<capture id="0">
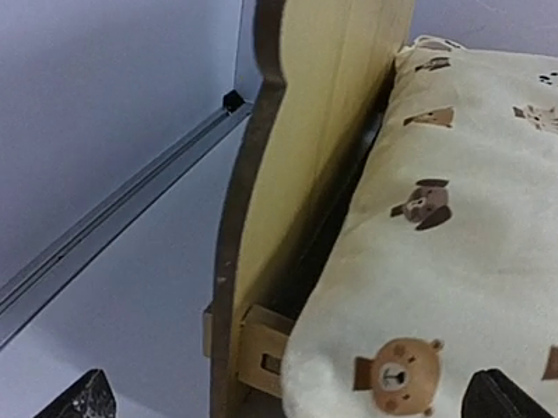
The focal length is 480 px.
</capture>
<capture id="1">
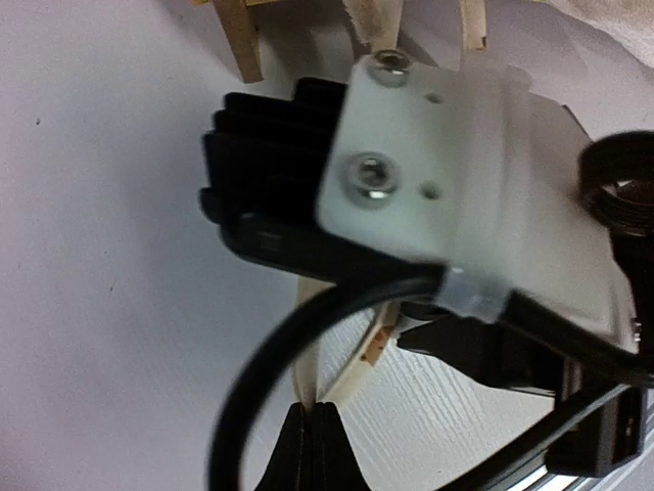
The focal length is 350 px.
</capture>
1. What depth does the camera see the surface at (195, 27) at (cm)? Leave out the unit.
16.2
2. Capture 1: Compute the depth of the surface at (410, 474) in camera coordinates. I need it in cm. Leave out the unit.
16.1
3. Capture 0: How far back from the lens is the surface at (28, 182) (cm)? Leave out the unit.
33.3
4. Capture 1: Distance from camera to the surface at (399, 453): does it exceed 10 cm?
Yes.
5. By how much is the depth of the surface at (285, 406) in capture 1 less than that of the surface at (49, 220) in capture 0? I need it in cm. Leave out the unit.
21.1
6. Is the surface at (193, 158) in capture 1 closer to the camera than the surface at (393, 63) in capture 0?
Yes.
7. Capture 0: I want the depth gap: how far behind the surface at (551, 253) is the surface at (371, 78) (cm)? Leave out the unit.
12.6
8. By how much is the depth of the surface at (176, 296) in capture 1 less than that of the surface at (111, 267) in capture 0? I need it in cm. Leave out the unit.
19.0
